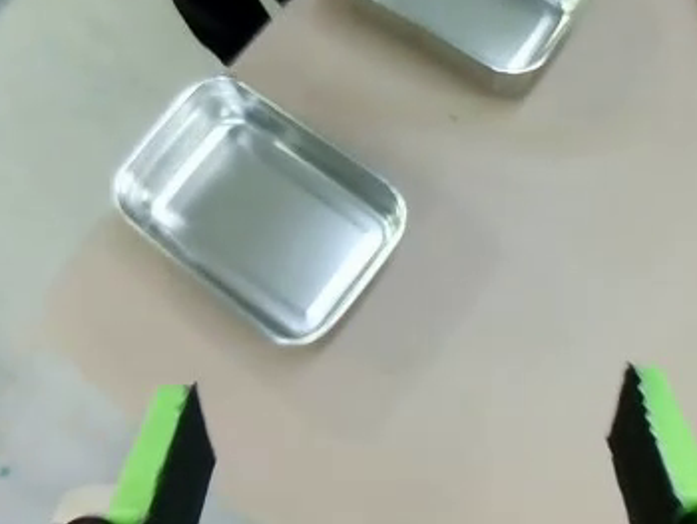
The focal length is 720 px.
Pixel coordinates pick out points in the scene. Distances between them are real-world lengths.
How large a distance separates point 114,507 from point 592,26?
21.38 inches

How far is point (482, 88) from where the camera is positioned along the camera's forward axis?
536 millimetres

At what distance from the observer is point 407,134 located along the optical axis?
531 mm

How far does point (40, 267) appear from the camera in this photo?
1.458 m

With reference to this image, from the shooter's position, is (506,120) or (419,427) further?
(506,120)

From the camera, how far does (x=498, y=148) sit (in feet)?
1.716

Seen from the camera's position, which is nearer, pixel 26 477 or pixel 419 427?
pixel 419 427

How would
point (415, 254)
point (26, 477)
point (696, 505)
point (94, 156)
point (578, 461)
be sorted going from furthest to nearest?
point (94, 156)
point (26, 477)
point (415, 254)
point (578, 461)
point (696, 505)

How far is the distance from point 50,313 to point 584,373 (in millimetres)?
394

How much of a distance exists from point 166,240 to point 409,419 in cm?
21.1

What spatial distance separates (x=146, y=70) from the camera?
1545 mm

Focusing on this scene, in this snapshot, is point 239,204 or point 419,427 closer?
point 419,427

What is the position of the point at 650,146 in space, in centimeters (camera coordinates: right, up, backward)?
(23.0, 8.5, -51.4)

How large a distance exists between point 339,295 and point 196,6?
89.9 cm

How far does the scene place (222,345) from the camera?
1.657ft

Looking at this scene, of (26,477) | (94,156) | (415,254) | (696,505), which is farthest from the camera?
(94,156)

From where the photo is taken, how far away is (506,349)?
0.487 m

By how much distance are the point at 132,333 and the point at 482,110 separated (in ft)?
1.015

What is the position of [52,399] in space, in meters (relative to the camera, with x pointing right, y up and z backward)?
(-0.608, -0.290, -1.393)

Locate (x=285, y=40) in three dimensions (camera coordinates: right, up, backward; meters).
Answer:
(-0.051, 0.176, -0.558)

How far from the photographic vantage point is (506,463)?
18.42 inches

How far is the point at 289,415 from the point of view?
1.603 feet

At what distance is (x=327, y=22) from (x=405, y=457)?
338mm
